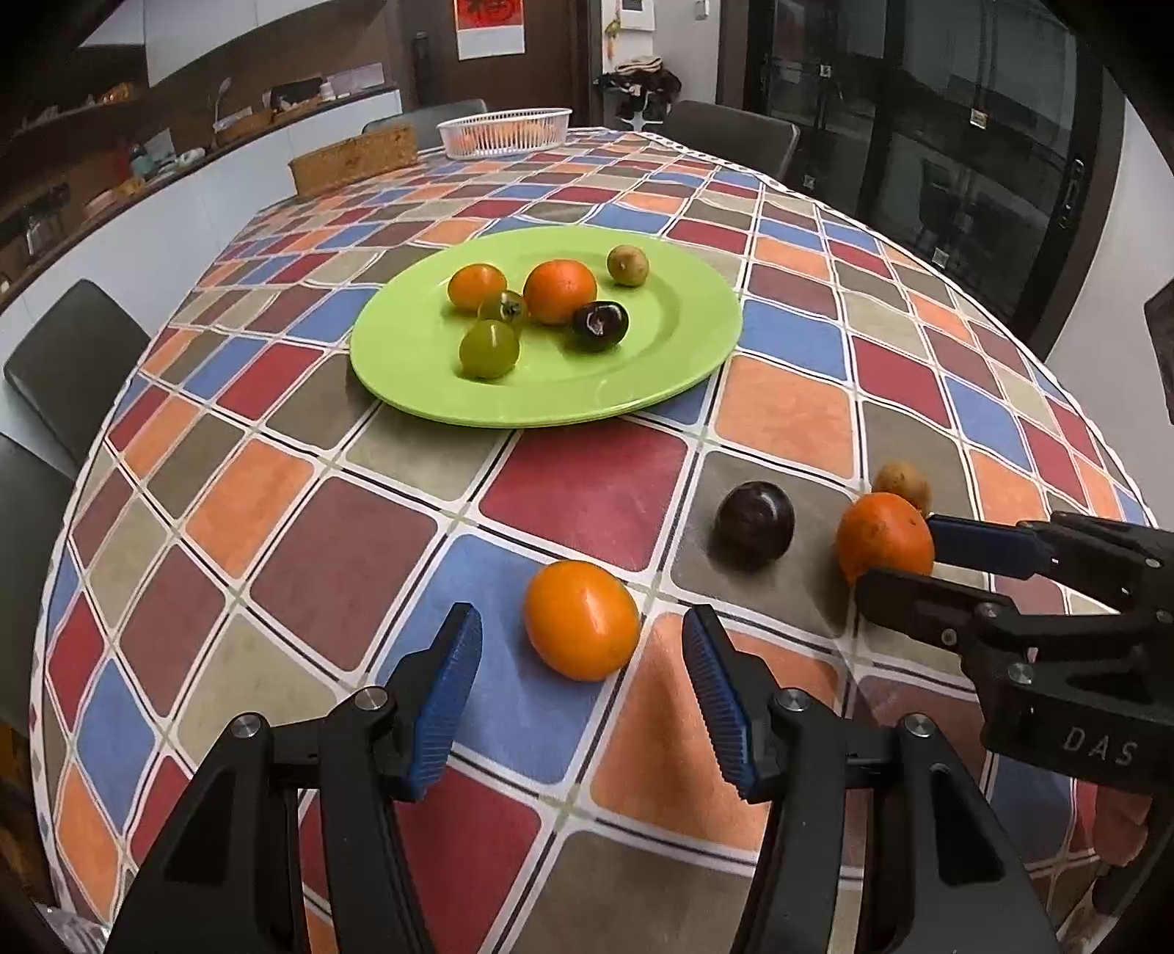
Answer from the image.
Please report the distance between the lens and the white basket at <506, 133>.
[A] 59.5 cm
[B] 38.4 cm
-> A
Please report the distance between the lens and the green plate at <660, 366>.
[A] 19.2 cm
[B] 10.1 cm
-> A
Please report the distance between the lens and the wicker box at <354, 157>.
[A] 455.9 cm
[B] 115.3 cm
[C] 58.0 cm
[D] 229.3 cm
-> C
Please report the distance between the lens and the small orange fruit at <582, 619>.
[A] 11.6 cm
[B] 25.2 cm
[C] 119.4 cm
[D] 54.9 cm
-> A
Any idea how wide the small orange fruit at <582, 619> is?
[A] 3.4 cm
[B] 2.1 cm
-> A
